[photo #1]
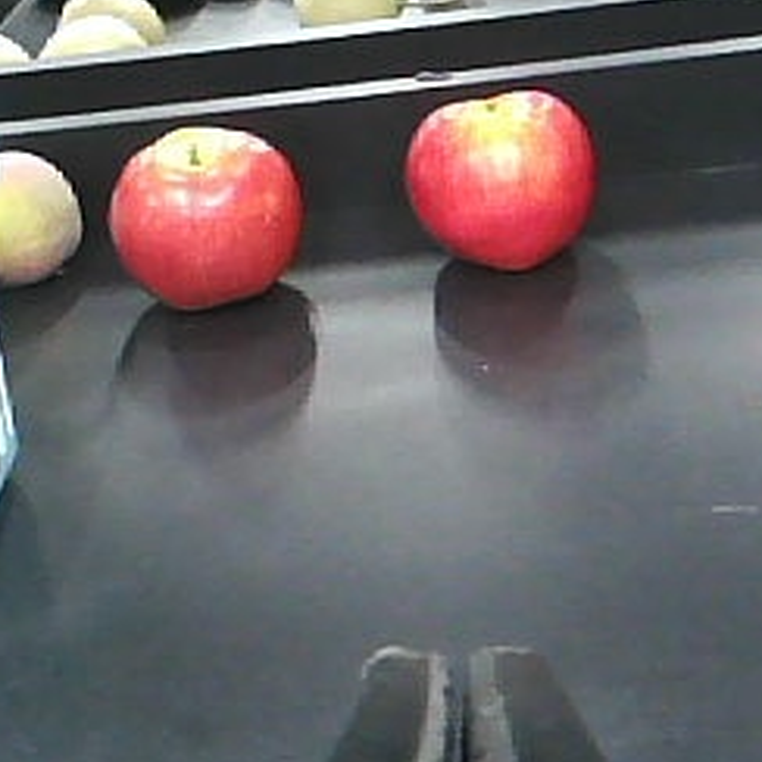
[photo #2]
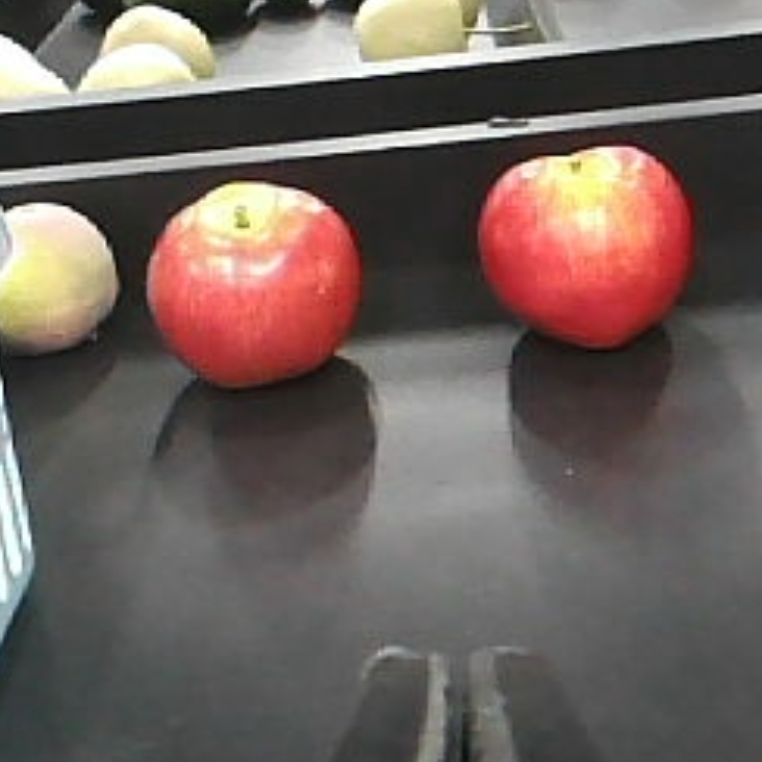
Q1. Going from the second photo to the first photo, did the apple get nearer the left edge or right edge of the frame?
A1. Right edge.

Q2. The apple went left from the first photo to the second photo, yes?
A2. Yes.

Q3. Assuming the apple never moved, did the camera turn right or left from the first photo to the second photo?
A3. Right.

